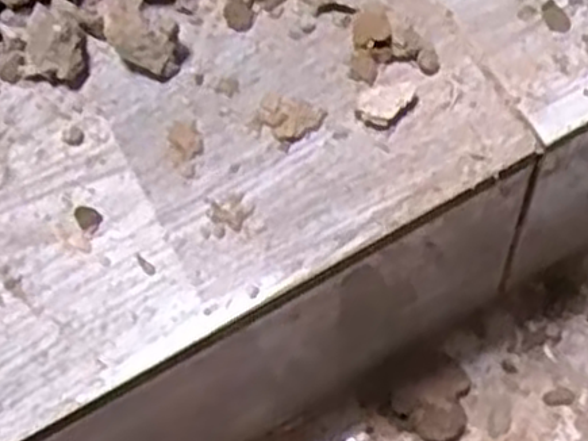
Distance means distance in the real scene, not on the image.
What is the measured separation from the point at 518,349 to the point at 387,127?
20.1 cm

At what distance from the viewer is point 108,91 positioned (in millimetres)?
361

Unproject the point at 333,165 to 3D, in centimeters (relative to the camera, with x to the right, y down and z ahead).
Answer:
(1.3, -1.9, 34.1)

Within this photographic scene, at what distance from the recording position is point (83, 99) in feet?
1.181

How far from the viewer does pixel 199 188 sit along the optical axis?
0.344 metres

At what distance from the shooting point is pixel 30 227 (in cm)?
34.6

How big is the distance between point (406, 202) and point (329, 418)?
0.196 meters

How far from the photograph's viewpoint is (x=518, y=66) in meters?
0.346

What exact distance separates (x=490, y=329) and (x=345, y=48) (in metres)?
0.203

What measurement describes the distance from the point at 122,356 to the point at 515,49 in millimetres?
168

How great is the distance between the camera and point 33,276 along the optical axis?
339 mm

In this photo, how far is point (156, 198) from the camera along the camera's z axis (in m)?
0.345

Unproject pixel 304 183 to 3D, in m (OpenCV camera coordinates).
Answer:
(0.004, -0.013, 0.340)

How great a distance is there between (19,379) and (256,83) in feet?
0.409

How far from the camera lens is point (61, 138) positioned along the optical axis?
355 millimetres

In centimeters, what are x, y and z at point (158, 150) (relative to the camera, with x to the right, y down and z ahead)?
(-4.6, -2.4, 35.0)

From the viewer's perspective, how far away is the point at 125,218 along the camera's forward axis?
13.49 inches

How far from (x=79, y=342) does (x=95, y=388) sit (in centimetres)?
1.6
